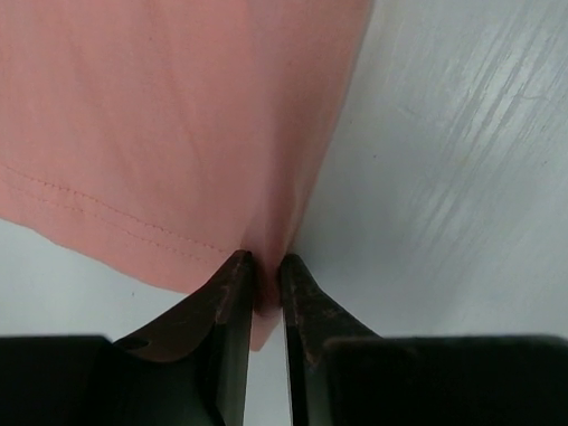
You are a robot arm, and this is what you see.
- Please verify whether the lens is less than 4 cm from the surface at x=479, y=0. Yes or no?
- No.
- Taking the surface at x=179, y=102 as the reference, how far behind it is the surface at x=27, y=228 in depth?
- The surface at x=27, y=228 is 3.7 cm farther back.
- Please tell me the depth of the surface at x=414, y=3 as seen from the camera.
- Maybe 10.6 cm.
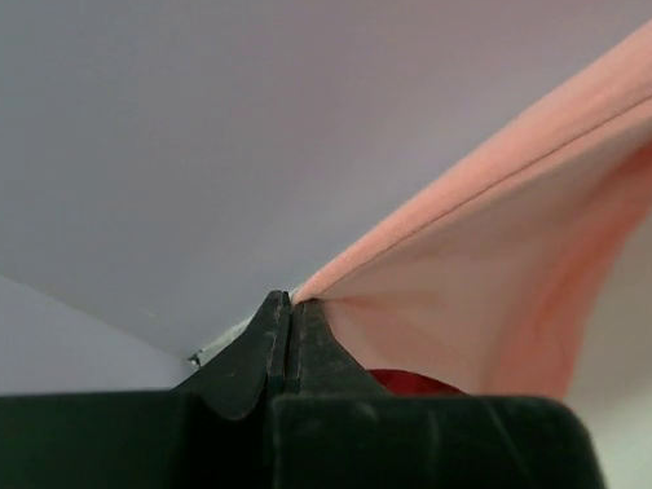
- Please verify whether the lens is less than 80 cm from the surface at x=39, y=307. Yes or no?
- Yes.
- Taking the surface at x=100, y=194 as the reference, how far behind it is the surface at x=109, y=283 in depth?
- The surface at x=109, y=283 is 8.4 cm farther back.
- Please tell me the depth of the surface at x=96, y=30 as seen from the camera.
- Maybe 37.3 cm.
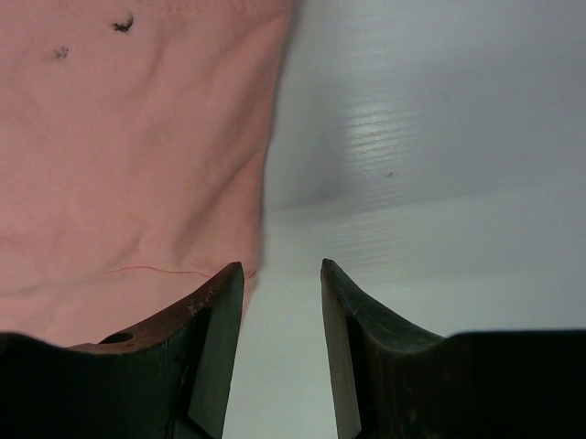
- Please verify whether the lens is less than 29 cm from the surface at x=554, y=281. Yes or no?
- Yes.
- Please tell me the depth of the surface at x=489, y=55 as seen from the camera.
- Maybe 13.4 cm.
